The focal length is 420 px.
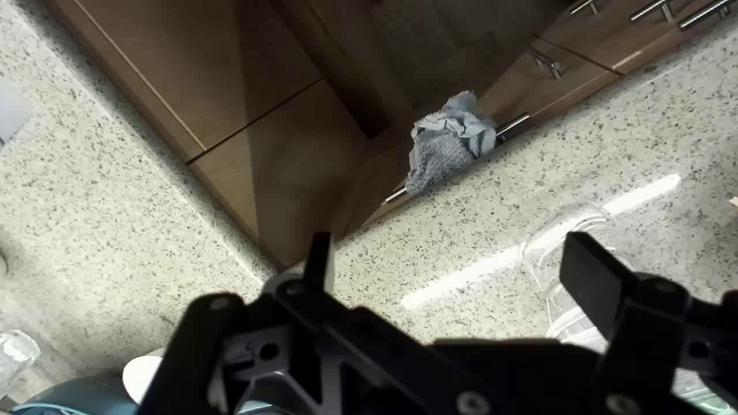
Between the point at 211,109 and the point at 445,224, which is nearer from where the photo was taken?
the point at 445,224

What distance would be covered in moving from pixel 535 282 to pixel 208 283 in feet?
1.338

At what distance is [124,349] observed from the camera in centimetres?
63.8

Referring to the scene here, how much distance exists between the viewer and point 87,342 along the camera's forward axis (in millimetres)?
645

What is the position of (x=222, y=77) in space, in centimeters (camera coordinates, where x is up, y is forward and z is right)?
(22.4, 72.5, -25.6)

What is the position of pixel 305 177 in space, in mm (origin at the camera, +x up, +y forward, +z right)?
(58, 796, -124)

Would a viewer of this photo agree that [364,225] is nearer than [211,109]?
Yes

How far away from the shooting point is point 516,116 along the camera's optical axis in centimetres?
54.5

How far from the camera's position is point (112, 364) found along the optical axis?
660 mm

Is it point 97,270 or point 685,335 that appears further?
point 97,270

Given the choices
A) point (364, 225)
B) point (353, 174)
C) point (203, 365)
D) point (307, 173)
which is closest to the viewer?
point (203, 365)

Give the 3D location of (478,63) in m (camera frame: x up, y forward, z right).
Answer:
(0.402, 1.174, 0.297)

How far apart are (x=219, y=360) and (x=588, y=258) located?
0.118 metres

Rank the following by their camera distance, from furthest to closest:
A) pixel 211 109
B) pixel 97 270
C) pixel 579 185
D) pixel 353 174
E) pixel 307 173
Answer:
1. pixel 353 174
2. pixel 307 173
3. pixel 211 109
4. pixel 97 270
5. pixel 579 185

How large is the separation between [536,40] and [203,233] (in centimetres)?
80.0

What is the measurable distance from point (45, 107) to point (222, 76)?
0.296 m

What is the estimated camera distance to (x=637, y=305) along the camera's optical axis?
0.335ft

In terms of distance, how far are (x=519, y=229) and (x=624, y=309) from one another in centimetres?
36.7

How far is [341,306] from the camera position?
0.102 metres

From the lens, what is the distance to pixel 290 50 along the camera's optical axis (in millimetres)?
1058

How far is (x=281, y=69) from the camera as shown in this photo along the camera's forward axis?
3.123 feet

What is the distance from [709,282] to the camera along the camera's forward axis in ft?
1.469

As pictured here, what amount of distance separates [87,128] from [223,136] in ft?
0.619
